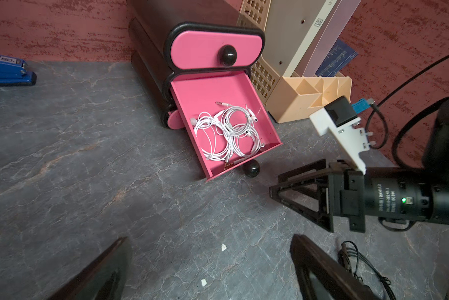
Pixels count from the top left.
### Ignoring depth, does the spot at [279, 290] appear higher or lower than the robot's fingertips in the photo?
The spot at [279, 290] is lower in the photo.

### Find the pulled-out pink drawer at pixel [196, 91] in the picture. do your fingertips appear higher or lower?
The fingertips are lower in the picture.

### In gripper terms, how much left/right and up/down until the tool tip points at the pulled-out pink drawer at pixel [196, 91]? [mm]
Just 29 mm left and 36 mm up.

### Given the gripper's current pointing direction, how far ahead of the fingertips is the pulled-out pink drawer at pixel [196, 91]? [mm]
262 mm more.

